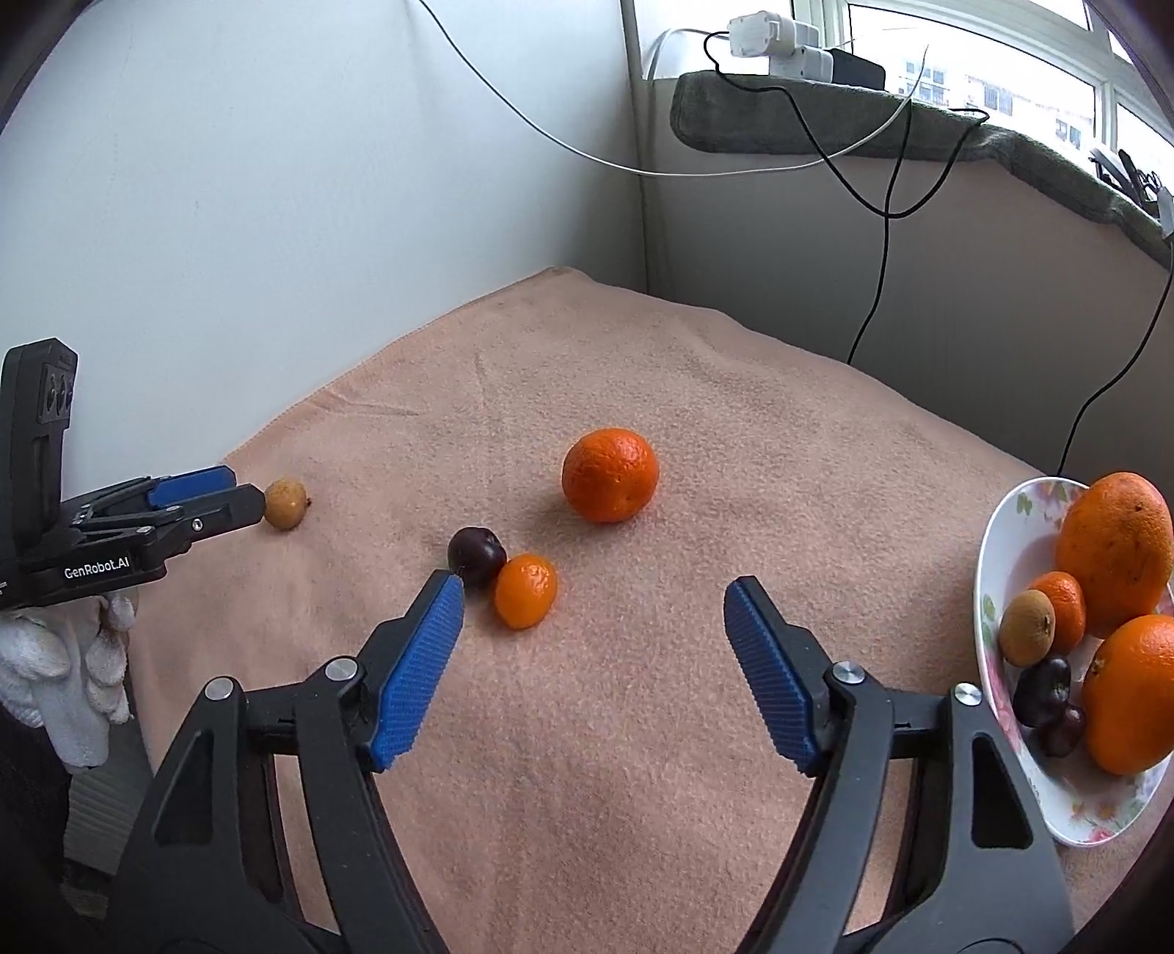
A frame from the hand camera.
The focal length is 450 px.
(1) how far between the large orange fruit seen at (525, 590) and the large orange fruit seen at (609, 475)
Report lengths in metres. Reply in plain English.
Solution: A string stretched from the large orange fruit seen at (525, 590) to the large orange fruit seen at (609, 475) would measure 0.054 m.
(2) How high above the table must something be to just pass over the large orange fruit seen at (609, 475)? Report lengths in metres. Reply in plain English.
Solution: The top of the large orange fruit seen at (609, 475) is 0.033 m above the table.
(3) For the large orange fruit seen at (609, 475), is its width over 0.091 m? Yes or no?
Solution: no
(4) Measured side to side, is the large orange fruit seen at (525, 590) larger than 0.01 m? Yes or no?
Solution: yes
